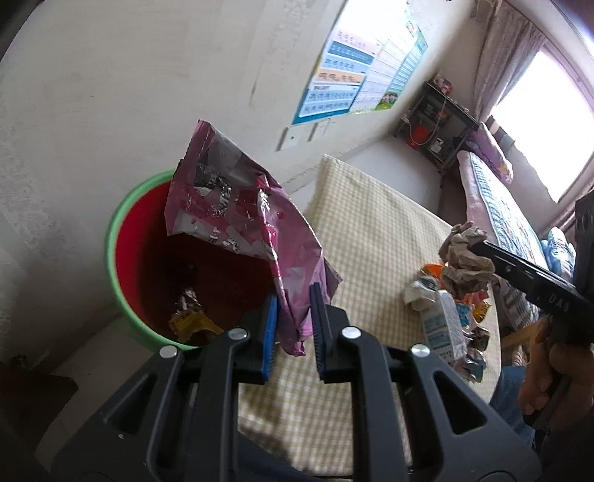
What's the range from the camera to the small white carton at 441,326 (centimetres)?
25.8
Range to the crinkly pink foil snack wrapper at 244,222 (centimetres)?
13.4
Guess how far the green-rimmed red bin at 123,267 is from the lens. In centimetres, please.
20.9
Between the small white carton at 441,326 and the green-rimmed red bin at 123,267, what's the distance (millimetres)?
424
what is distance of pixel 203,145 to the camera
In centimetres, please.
12.1
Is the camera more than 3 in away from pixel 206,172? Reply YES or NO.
YES.
